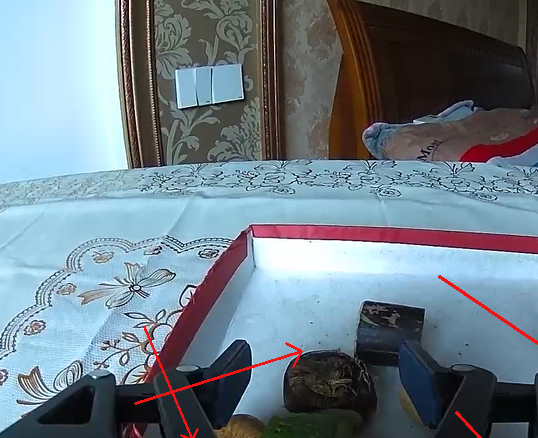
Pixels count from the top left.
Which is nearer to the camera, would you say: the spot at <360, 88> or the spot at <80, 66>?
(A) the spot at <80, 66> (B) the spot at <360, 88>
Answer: A
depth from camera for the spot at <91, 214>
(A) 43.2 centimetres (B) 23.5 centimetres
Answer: A
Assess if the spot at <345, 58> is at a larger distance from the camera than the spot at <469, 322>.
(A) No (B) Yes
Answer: B
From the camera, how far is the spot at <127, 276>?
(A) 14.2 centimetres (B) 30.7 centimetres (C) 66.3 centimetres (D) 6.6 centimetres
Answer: B
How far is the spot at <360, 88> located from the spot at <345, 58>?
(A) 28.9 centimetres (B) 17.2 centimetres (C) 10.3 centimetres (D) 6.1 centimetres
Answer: C
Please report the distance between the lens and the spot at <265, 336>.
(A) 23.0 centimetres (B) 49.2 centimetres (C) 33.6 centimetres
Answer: A
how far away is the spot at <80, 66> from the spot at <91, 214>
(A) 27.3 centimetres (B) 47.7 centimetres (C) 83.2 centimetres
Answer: B
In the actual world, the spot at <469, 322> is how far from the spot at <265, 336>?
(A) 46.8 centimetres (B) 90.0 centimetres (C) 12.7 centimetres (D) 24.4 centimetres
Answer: C
